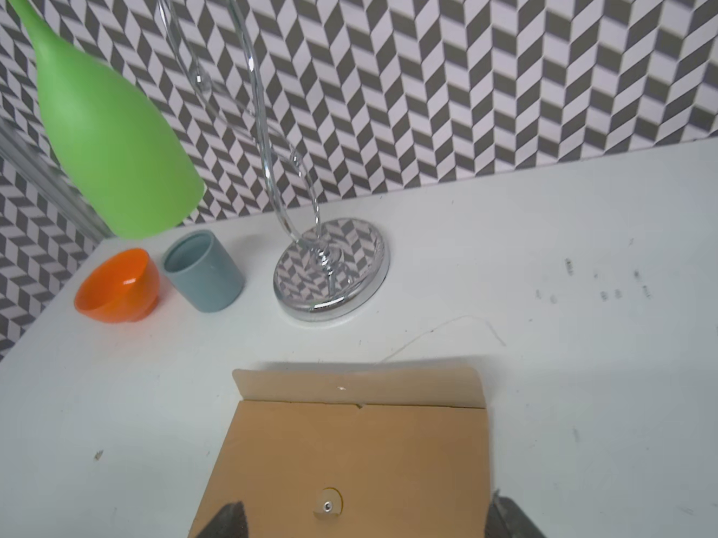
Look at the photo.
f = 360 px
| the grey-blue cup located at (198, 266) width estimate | 3.9 inches. |
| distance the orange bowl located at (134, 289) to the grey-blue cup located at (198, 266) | 4.5 inches. |
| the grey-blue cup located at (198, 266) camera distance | 16.7 inches. |
